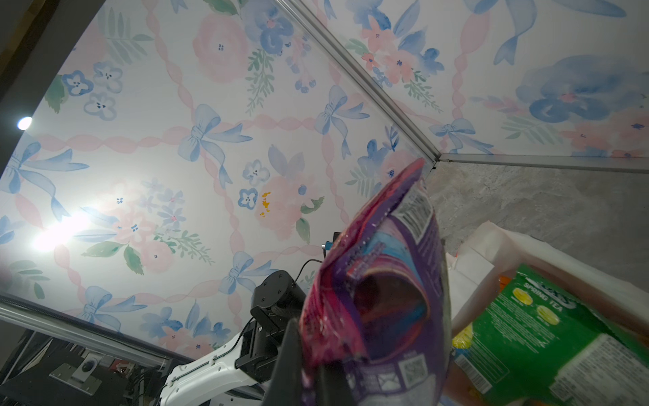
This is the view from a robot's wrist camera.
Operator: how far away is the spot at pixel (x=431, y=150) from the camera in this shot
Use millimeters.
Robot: 790 mm
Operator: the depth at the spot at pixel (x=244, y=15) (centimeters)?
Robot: 60 cm
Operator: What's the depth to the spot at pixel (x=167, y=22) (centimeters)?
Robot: 54 cm
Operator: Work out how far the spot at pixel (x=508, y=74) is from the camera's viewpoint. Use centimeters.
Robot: 43 cm
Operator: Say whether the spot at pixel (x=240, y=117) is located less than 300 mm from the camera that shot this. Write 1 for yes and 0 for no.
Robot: 0
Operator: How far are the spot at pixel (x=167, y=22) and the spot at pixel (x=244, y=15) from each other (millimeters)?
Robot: 187 mm
